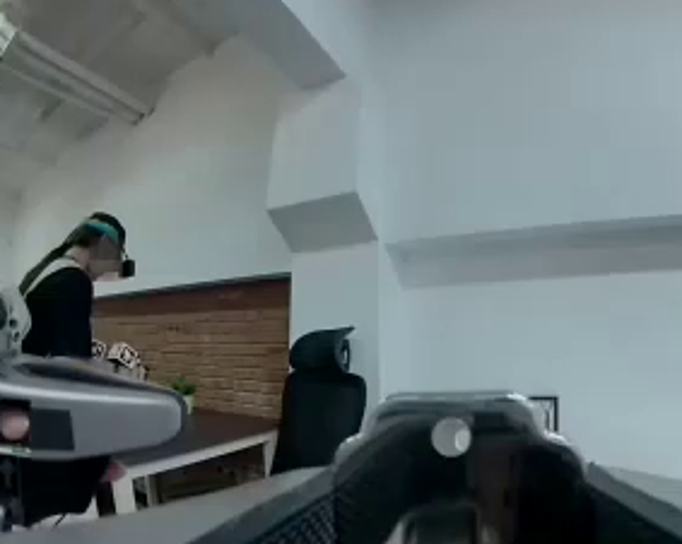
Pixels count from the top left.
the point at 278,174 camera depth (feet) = 4.7
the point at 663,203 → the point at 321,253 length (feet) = 4.0
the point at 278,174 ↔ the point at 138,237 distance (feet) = 4.6
